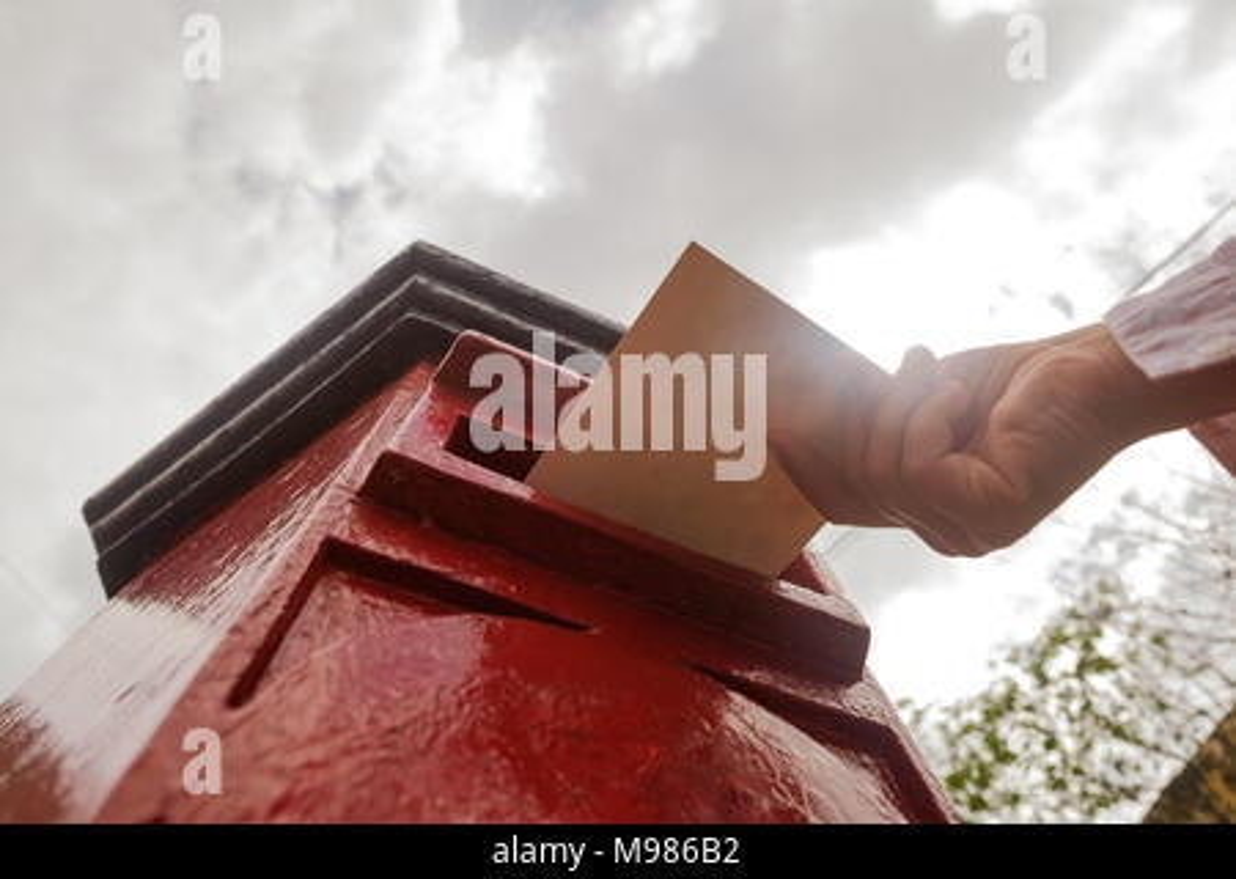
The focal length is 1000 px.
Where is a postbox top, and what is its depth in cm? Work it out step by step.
Position in the image: (319, 391)
Opposite edges: (89, 523), (512, 281)
Apparent span = sqrt((512 - 89)^2 + (523 - 281)^2) = 487 px
Real span ≈ 34.3 cm
Distance from the camera = focal length * real span / apparent span = 1000 * 34.3 / 487 = 70.4 cm
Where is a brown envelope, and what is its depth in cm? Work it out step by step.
Position in the image: (690, 476)
Opposite edges: (652, 534), (778, 300)
Apparent span = sqrt((778 - 652)^2 + (534 - 300)^2) = 266 px
Real span ≈ 11.5 cm
Distance from the camera = focal length * real span / apparent span = 1000 * 11.5 / 266 = 43.2 cm
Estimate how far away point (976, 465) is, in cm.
38.3
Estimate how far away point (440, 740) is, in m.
0.320
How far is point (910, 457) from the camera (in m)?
0.398
